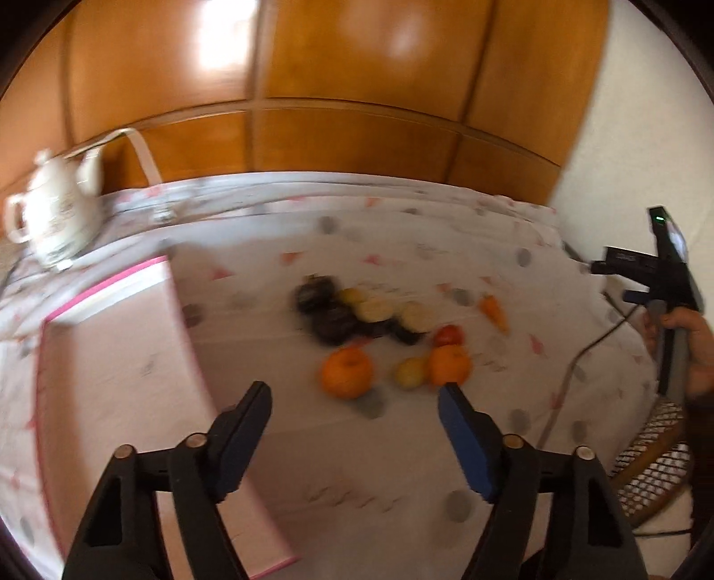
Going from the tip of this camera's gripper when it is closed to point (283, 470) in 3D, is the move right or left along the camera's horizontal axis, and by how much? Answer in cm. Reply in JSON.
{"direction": "left", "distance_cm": 5.0}

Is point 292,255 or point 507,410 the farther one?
point 292,255

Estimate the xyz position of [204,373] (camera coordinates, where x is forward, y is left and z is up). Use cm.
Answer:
(20.1, 12.6, -5.2)

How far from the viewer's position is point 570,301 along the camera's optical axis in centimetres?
36.7

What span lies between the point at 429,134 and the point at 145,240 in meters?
0.50

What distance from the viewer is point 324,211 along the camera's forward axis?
36.7 cm

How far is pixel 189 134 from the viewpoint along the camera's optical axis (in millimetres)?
322

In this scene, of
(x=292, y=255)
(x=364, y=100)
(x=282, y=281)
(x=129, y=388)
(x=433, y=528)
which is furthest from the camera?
(x=364, y=100)

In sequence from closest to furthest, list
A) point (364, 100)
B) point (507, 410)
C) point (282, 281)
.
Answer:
1. point (507, 410)
2. point (282, 281)
3. point (364, 100)

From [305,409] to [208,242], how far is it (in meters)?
0.24

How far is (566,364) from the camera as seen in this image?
0.28m

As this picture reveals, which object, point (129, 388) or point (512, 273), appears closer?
point (129, 388)

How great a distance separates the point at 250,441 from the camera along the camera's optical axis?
0.08 m

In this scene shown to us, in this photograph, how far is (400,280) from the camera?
326 mm

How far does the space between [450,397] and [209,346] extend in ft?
0.67

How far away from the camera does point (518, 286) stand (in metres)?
0.36

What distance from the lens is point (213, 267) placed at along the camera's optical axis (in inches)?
11.18

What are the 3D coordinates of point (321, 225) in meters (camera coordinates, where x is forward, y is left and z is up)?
(0.362, 0.045, 0.118)

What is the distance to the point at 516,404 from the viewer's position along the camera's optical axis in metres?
0.23

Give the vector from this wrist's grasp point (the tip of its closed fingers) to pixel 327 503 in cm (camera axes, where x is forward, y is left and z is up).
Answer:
(2.4, 1.9, -9.8)

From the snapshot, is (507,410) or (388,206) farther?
(388,206)

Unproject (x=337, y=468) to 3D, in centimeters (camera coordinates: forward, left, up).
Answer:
(17.4, 1.3, -11.3)

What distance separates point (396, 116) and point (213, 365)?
471 mm

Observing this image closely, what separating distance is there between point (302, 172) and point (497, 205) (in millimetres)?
415

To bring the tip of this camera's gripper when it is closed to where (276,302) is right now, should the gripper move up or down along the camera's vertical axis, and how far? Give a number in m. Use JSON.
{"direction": "up", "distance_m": 0.043}

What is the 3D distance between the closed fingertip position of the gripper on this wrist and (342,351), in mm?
81

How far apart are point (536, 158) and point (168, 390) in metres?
0.81
